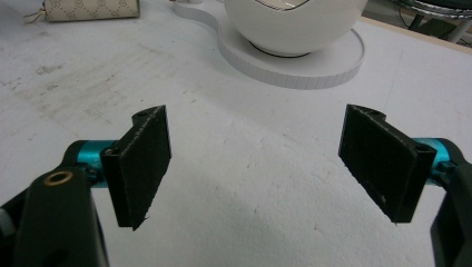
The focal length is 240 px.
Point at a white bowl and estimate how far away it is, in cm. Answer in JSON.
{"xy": [291, 27], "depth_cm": 19.8}
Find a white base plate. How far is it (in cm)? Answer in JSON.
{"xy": [320, 70], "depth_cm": 23.4}
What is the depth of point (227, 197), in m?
0.155
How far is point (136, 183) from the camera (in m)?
0.079
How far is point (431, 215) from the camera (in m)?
0.156
